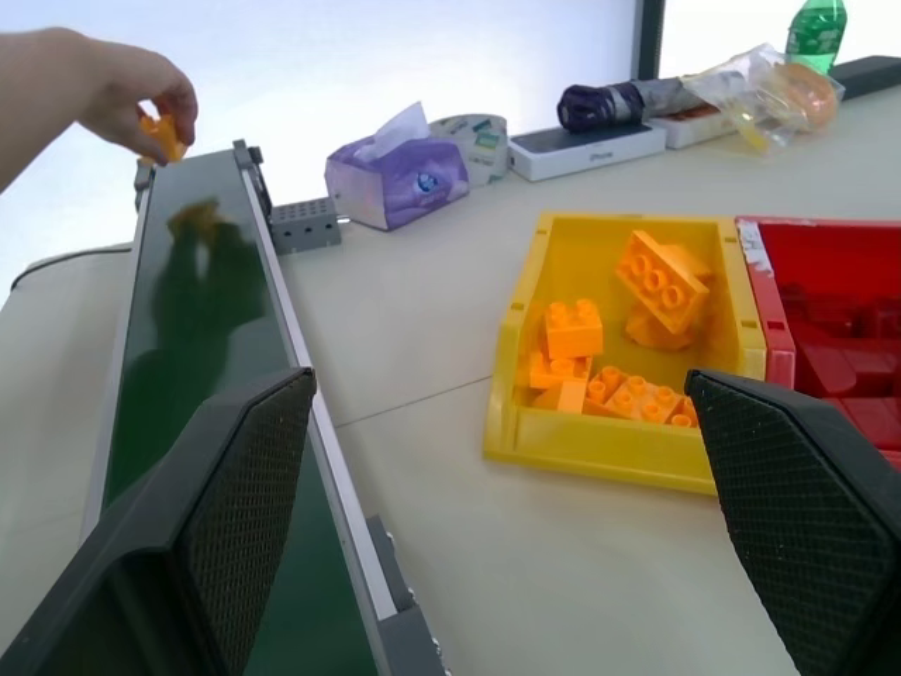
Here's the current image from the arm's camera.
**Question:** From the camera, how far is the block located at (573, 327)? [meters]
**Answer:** About 0.316 meters.

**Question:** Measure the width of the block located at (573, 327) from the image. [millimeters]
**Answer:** About 31 millimeters.

